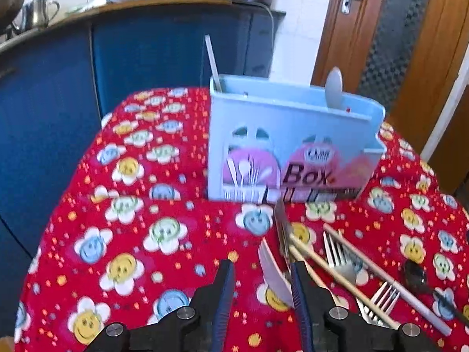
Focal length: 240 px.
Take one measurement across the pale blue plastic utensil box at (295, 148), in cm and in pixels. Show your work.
Actual span ≈ 12.7 cm
Opposite edges: (293, 83), (297, 202)
Span in pixels = sqrt((297 - 293)^2 + (202 - 83)^2) = 119 px
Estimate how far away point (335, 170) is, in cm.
23.7
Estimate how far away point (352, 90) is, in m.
1.321
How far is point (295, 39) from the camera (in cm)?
126.1
